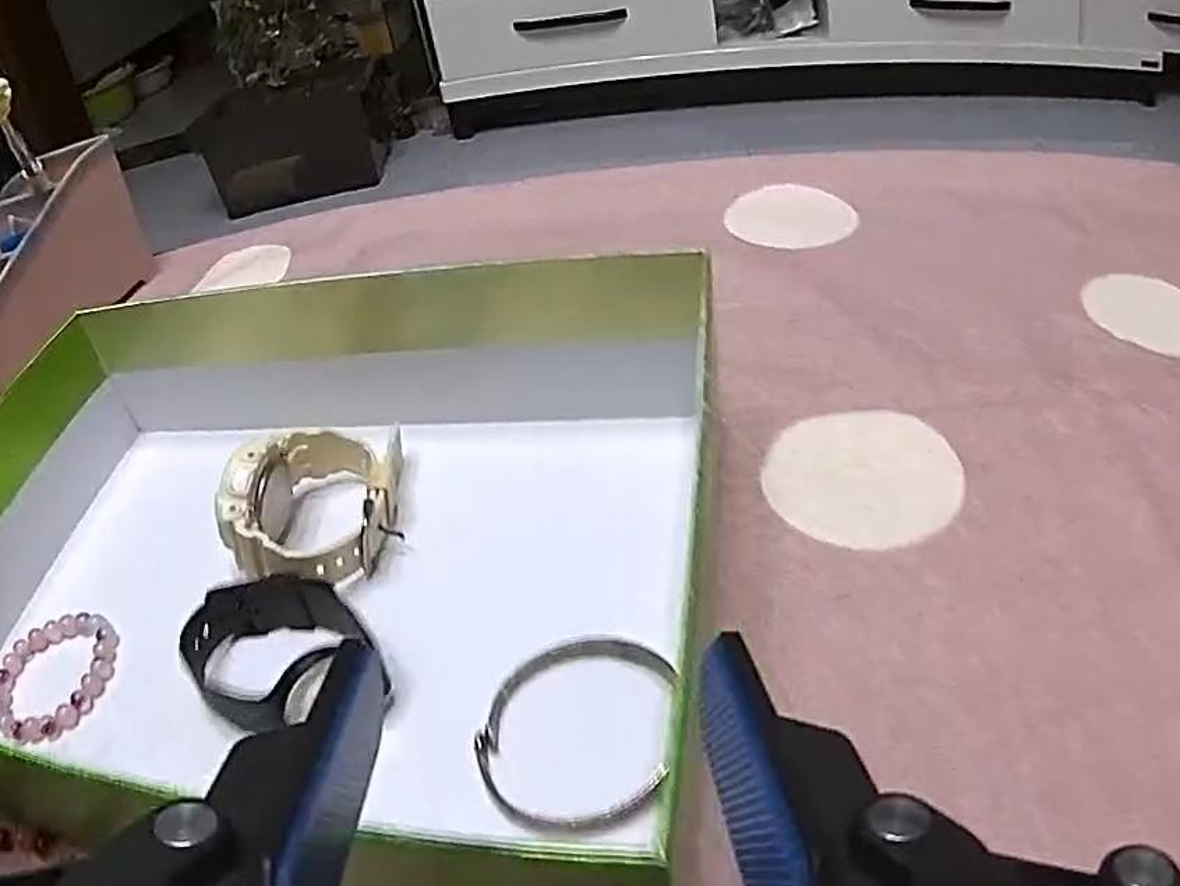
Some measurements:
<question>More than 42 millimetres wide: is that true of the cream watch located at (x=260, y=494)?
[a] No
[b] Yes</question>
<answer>b</answer>
